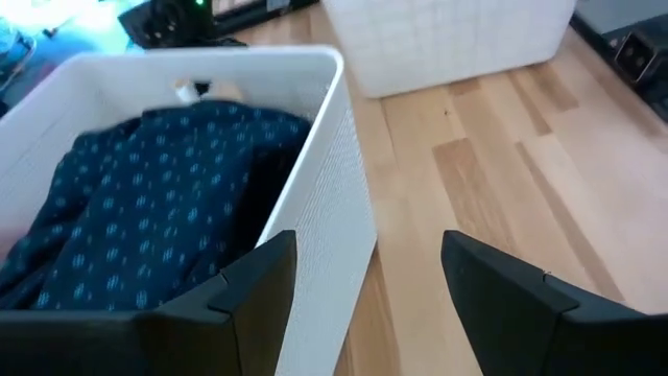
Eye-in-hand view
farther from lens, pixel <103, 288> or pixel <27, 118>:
pixel <27, 118>
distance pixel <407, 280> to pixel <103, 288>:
27.1 centimeters
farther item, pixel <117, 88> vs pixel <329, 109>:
pixel <117, 88>
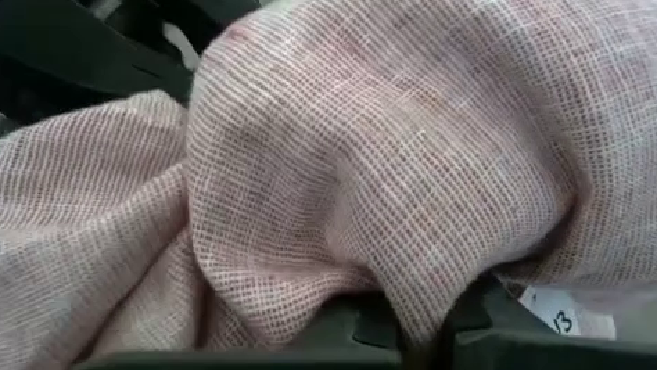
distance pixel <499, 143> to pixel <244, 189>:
4.4 centimeters
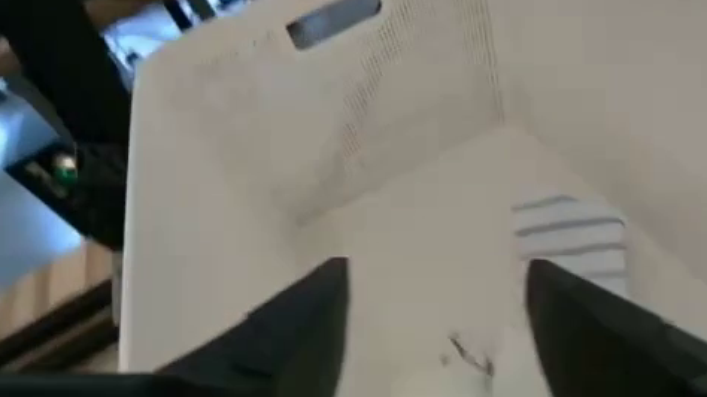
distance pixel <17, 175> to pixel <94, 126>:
189.8 centimeters
